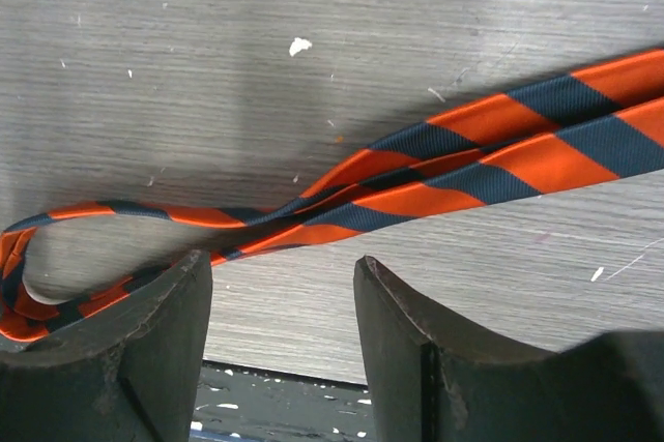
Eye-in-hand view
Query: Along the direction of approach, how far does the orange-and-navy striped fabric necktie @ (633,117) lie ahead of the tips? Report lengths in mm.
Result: Ignoring sideways offset, the orange-and-navy striped fabric necktie @ (633,117) is ahead of the fingertips along the tool axis by 59 mm.
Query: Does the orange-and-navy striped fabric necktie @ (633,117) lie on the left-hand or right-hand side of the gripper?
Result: To grasp the orange-and-navy striped fabric necktie @ (633,117), the jaws have to slide right.
